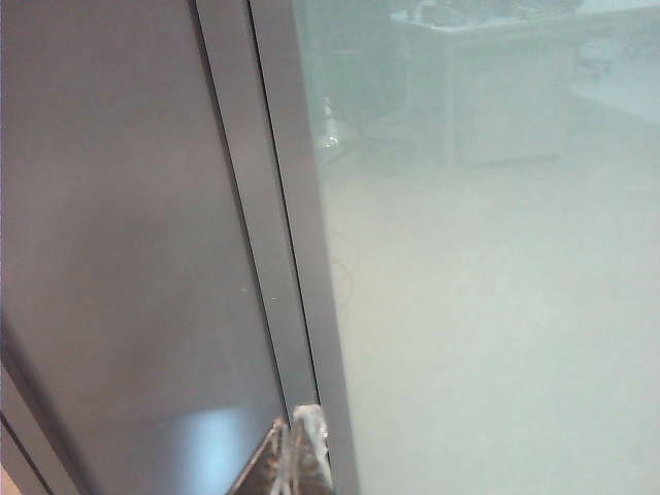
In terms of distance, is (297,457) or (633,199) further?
(633,199)

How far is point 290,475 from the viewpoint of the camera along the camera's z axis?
0.08 meters

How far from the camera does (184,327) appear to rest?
0.37 meters

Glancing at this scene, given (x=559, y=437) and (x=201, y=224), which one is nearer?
(x=201, y=224)

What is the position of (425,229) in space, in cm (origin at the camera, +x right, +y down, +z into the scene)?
(7.1, -1.3, 37.1)

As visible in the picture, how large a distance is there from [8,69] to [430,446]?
0.47 meters

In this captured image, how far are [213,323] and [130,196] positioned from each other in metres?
0.12

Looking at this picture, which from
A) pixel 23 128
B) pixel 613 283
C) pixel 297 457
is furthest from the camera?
pixel 613 283

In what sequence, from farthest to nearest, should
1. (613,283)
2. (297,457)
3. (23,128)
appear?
(613,283), (23,128), (297,457)

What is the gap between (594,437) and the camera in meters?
0.49

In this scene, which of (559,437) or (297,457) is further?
(559,437)

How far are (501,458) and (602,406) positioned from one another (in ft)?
0.38

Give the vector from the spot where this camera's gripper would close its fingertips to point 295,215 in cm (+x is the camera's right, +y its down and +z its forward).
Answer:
(-2.0, -5.9, 23.3)

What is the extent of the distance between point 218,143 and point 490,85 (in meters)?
0.19

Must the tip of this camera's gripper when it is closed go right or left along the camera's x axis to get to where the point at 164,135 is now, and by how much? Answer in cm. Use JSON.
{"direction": "left", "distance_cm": 10.1}

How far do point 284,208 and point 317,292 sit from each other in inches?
2.88

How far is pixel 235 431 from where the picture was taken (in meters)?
0.43

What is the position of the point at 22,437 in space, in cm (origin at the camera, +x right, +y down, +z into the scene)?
(-26.6, 16.3, 39.7)

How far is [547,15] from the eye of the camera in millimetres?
304

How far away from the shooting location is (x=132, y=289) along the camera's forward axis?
35.0 centimetres

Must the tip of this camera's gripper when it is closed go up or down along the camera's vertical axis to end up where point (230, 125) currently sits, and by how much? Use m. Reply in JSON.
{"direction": "up", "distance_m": 0.114}

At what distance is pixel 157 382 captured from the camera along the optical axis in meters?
0.39

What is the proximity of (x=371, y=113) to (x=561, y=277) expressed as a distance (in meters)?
0.21

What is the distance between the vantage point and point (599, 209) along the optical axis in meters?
0.37

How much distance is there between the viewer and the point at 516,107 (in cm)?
33.0

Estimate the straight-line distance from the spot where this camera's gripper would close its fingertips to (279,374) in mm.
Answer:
310

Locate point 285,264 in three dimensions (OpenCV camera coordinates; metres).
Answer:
(-0.038, 0.014, 0.346)
